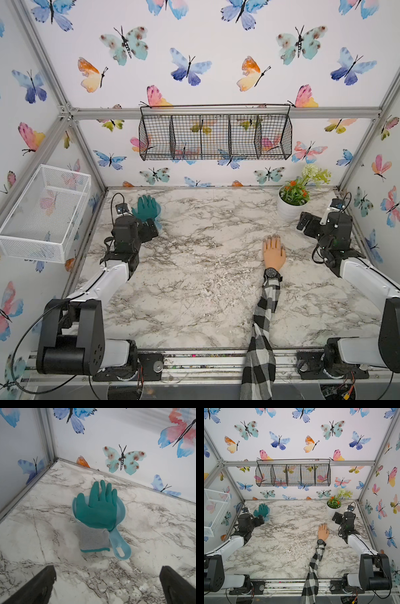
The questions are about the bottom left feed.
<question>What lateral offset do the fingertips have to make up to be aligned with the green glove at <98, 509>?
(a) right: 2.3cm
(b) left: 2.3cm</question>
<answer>(b) left: 2.3cm</answer>
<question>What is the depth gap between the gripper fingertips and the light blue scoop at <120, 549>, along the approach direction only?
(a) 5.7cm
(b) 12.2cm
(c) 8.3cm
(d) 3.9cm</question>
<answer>(b) 12.2cm</answer>
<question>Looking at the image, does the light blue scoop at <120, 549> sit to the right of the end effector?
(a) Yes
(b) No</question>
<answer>(a) Yes</answer>
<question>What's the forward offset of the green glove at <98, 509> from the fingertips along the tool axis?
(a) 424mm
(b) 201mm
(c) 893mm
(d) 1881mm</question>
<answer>(b) 201mm</answer>
